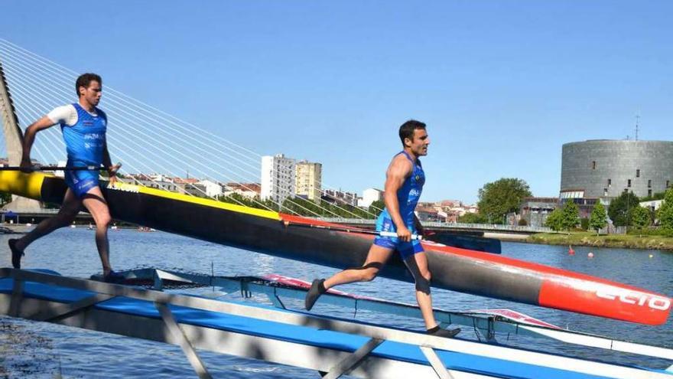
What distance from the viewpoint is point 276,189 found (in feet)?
75.5

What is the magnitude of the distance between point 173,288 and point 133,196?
3454 millimetres

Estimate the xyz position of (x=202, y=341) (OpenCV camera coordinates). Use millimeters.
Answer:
(-1046, 1181, 6098)

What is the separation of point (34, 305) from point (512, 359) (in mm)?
3925

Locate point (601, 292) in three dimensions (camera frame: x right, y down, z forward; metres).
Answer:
(2.20, 0.85, 6.50)

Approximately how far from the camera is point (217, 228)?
8203 mm

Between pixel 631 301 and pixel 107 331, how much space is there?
168 inches

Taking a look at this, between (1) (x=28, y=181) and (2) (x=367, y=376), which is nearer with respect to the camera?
(2) (x=367, y=376)

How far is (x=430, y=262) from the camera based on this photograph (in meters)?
7.22

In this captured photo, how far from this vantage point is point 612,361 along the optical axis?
492 inches

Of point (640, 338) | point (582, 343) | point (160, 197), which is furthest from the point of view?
point (640, 338)

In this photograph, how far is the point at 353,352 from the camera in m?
5.81

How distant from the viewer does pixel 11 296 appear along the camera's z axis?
6.50m

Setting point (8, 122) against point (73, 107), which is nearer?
point (73, 107)

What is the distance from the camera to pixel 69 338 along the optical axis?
43.1 feet

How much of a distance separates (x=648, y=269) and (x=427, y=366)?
56.2 metres

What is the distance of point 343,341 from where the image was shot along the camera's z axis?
20.8 feet

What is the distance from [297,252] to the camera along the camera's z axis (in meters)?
8.05

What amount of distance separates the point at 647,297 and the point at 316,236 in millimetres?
3182

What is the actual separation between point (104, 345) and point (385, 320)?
220 inches

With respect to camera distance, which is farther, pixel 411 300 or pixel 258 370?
pixel 411 300

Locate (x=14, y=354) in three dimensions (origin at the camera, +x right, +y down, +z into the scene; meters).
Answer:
(-4.64, 2.37, 11.28)

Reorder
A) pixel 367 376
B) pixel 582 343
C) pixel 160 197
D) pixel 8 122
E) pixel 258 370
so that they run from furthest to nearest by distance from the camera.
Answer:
pixel 8 122 → pixel 258 370 → pixel 160 197 → pixel 582 343 → pixel 367 376
